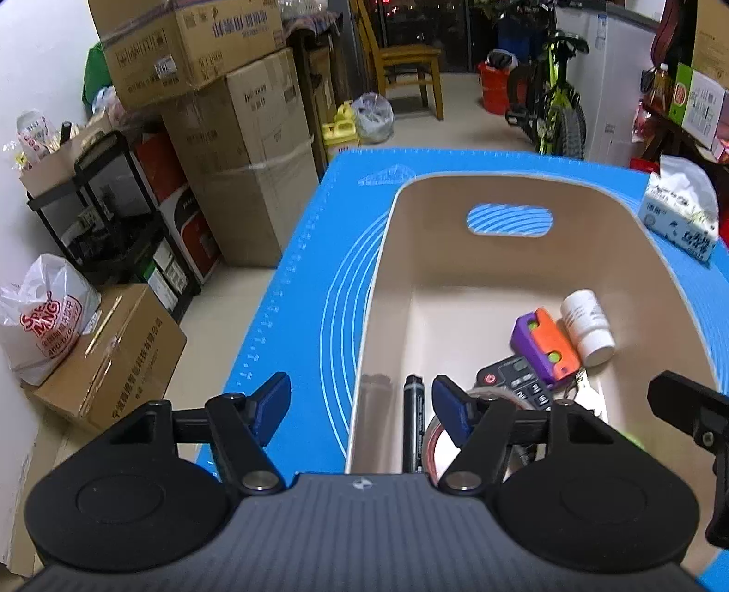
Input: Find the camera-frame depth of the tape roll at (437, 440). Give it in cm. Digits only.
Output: 23.2
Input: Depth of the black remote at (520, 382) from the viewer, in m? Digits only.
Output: 0.242
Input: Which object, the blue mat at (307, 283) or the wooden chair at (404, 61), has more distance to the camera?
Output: wooden chair
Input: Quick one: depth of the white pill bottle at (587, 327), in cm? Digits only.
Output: 24.7
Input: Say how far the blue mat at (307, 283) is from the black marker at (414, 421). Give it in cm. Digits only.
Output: 19.6
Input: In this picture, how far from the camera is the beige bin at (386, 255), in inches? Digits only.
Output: 8.7
